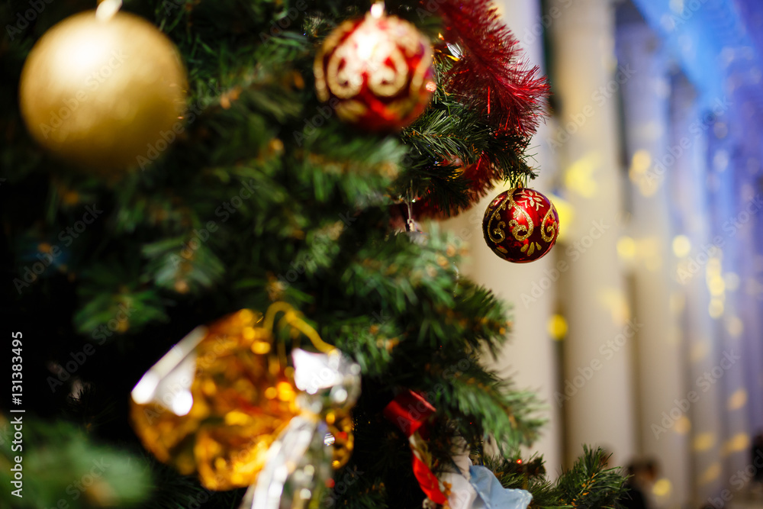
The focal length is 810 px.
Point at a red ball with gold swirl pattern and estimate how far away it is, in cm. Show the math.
Position in the image: (376, 72)
Edges: (323, 44), (428, 101)
Size in pixels = sqrt((428 - 323)**2 + (101 - 44)**2) = 119 px
Actual size ~ 8.1 cm
Depth = focal length * actual size / size in pixels = 810 * 8.1 / 119 = 55.1 cm
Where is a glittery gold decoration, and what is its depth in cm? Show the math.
Position in the image: (216, 401)
Edges: (178, 468), (263, 319)
Size in pixels = sqrt((263 - 178)**2 + (468 - 319)**2) = 172 px
Actual size ~ 10.7 cm
Depth = focal length * actual size / size in pixels = 810 * 10.7 / 172 = 50.4 cm
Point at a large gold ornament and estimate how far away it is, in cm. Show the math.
Position in the image: (103, 90)
Edges: (20, 90), (185, 90)
Size in pixels = 185 - 20 = 165 px
Actual size ~ 9.6 cm
Depth = focal length * actual size / size in pixels = 810 * 9.6 / 165 = 47.1 cm
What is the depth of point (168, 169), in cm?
52.3
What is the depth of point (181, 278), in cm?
48.4
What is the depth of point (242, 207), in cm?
52.1
